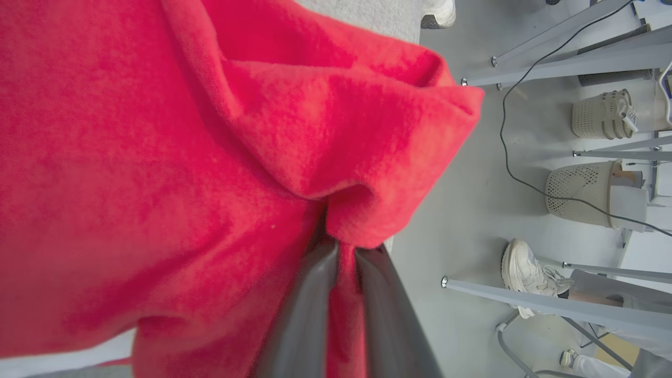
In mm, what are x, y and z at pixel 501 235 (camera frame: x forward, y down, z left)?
(1083, 204, -707)

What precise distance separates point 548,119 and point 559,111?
0.464 feet

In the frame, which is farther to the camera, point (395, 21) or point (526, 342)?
point (526, 342)

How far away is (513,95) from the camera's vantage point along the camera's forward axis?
1.094 metres

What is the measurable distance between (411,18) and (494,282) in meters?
1.151

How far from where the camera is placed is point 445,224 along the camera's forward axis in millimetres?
890

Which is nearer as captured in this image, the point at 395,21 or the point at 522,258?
the point at 395,21

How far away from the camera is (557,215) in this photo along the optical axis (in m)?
1.232

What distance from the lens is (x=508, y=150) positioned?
1.093 meters

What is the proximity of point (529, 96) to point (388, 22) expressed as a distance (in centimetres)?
132.5

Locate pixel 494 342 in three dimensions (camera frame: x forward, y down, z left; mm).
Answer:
(1085, 667, -689)

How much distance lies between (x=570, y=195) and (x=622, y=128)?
0.439 metres

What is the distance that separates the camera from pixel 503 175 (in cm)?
107.7

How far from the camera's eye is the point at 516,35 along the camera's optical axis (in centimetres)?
111.8

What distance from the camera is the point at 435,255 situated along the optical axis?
853 mm

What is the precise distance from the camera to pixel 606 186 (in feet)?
3.416

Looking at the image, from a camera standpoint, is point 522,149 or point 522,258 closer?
point 522,258
